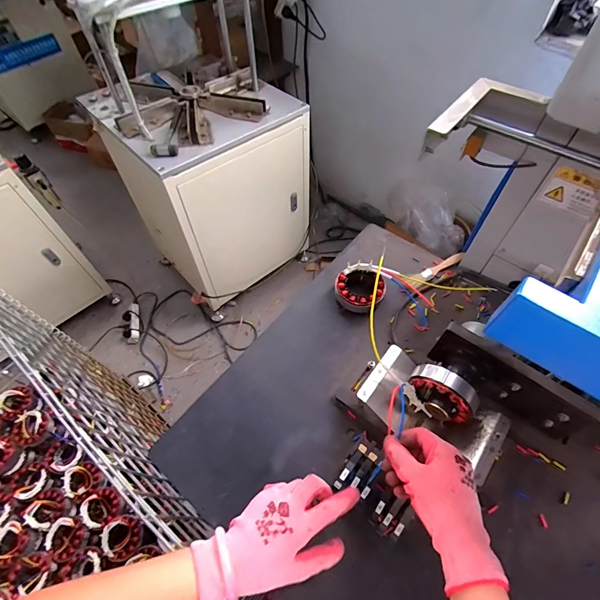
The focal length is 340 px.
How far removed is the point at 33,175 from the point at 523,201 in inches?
55.47

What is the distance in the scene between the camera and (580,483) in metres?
0.468

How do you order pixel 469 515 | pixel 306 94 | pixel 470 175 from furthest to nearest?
1. pixel 306 94
2. pixel 470 175
3. pixel 469 515

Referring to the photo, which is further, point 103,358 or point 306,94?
point 306,94

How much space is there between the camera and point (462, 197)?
1.258 metres

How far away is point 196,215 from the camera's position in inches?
43.61

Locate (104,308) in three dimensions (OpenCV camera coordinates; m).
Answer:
(-0.902, 0.041, 1.594)

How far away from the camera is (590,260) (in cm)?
22.7

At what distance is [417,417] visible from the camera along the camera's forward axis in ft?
1.618

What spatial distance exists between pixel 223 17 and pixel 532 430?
1356 mm

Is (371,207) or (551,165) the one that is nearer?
(551,165)

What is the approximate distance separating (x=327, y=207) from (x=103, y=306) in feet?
3.890

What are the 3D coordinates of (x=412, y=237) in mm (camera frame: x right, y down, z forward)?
(448, -248, 1368)

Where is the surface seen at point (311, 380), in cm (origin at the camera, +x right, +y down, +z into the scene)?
(1.8, 13.1, 55.8)

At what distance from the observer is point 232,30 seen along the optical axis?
119.4 centimetres

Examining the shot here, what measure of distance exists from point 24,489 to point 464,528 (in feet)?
3.435

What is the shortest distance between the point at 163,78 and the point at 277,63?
2.055ft

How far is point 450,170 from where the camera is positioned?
120.2 cm

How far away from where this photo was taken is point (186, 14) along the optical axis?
122.0 centimetres

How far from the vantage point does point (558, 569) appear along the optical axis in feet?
1.351

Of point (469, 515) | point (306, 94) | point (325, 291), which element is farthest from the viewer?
point (306, 94)

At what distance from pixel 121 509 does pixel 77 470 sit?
6.31 inches

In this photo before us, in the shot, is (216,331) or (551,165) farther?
(216,331)
